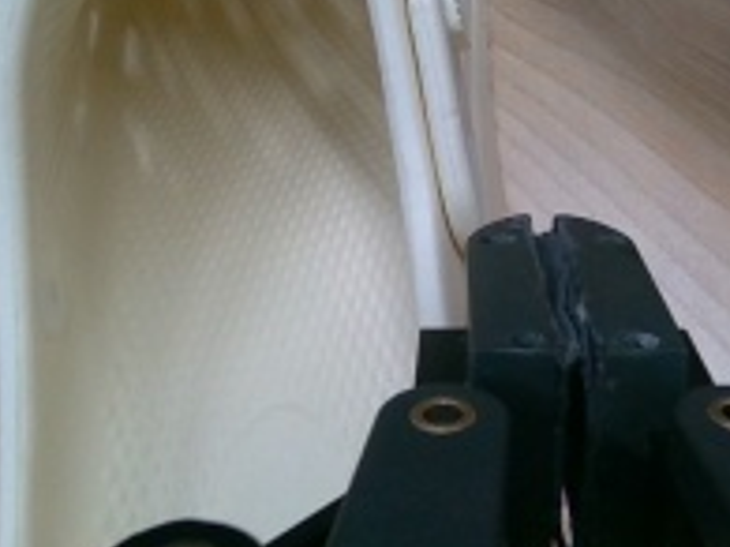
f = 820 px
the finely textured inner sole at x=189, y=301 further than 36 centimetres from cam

No.

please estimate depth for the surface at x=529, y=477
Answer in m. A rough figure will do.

0.08 metres.

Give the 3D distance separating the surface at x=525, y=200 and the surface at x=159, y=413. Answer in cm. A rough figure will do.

9 centimetres.

